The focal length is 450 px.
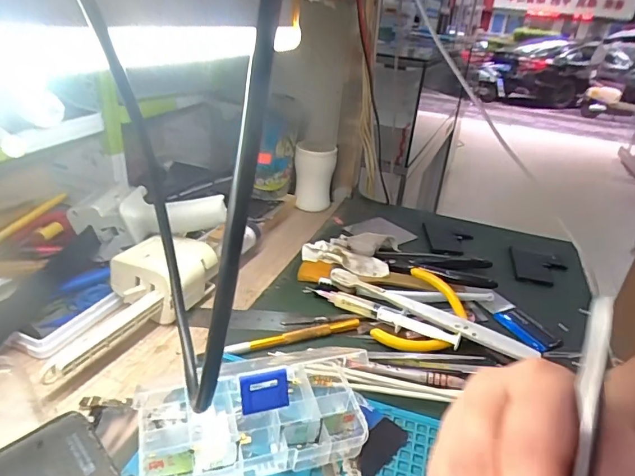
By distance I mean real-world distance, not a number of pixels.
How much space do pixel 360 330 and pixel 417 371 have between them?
0.064 m

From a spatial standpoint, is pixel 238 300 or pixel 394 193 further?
pixel 394 193

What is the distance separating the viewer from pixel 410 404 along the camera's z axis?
0.309 meters

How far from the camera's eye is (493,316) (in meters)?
0.412

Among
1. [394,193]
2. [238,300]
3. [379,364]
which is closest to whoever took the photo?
[379,364]

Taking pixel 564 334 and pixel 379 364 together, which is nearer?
pixel 379 364

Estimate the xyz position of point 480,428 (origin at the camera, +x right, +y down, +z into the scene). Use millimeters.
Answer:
(60, 70, 164)

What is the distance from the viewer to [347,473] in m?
0.262

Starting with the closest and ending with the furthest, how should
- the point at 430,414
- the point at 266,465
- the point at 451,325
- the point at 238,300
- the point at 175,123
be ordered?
the point at 266,465
the point at 430,414
the point at 451,325
the point at 238,300
the point at 175,123

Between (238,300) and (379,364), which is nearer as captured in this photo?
(379,364)

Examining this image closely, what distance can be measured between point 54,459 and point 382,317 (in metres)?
0.249

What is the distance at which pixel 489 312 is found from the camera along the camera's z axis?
41.8 cm

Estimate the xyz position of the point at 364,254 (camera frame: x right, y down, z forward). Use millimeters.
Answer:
(50, 18, 474)

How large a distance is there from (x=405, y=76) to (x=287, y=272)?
0.869 m

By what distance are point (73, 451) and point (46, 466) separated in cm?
1.4

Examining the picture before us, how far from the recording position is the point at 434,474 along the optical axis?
171 mm

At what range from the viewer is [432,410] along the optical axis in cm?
30.6

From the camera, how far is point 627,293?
97.8cm

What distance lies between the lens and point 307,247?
0.468 meters

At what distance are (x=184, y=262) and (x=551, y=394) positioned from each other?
0.997 feet

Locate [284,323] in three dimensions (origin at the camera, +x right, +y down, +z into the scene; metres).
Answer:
(-0.029, 0.073, 0.382)

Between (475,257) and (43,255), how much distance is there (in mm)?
436

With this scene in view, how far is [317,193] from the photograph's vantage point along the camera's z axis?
0.586 m
